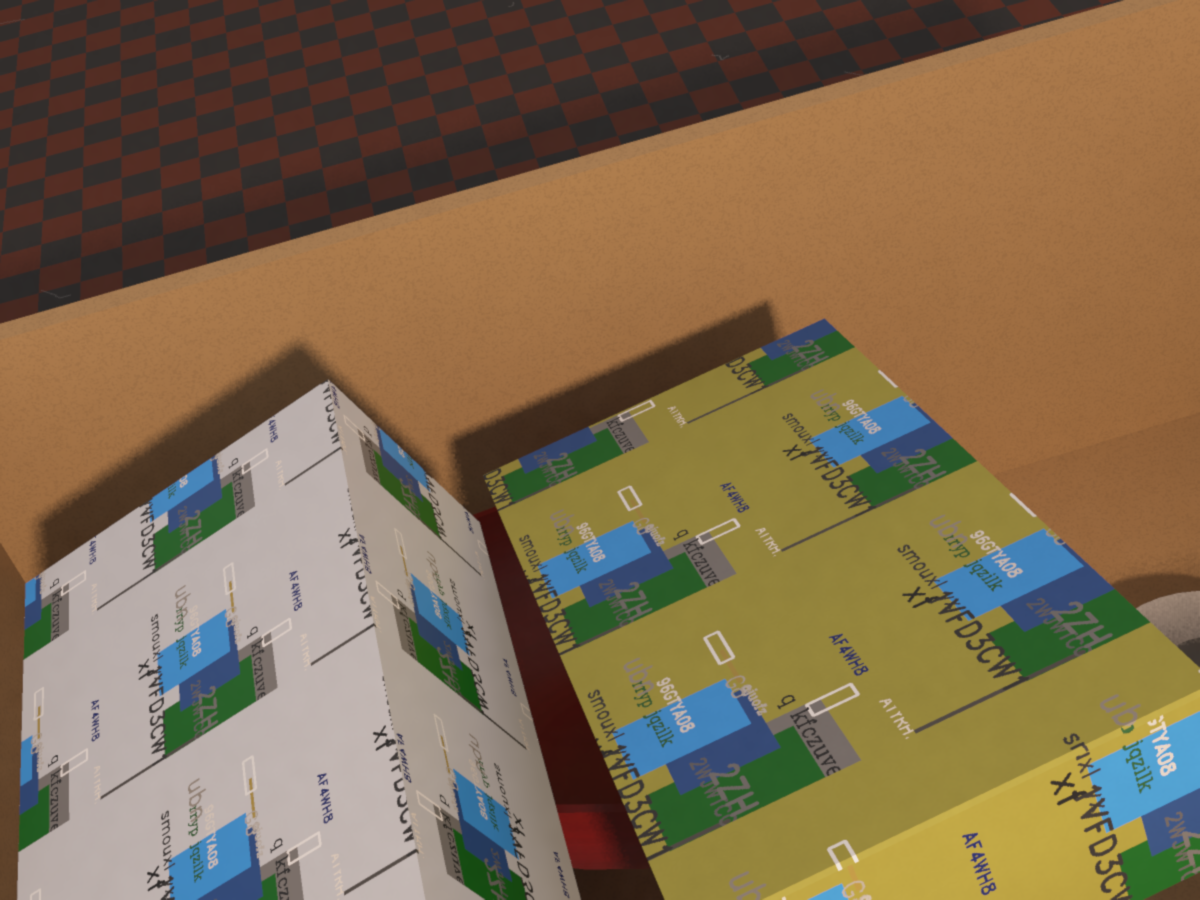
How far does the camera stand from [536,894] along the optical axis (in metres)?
0.318

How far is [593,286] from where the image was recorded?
1.579 ft

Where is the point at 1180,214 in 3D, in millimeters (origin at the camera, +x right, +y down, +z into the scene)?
(180, -73, 517)

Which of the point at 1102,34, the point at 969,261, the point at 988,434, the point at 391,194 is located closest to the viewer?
the point at 1102,34

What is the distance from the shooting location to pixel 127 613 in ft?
1.208

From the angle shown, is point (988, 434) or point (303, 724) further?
point (988, 434)

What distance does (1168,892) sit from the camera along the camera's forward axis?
0.457 meters

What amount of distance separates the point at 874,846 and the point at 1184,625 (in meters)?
0.254

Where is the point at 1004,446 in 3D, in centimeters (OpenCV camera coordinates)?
(13.8, -0.1, 56.8)

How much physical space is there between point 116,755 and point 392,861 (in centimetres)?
8.5

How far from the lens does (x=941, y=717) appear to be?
29.6cm

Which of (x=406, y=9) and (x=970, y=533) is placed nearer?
(x=970, y=533)

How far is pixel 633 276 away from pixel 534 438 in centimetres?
6.4

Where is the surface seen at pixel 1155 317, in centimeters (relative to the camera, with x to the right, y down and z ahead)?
(18.1, -4.3, 54.5)

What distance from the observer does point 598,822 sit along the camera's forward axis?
14.33 inches

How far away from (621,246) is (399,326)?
6.7 cm

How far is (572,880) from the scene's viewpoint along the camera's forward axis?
0.338 metres

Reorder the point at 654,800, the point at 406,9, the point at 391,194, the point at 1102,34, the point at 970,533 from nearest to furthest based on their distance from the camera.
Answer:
the point at 654,800
the point at 970,533
the point at 1102,34
the point at 391,194
the point at 406,9

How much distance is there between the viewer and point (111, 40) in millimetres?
919

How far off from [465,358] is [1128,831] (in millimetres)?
256

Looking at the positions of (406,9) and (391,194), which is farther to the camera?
(406,9)

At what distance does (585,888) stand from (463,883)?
0.669 ft

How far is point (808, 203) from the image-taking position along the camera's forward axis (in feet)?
1.575
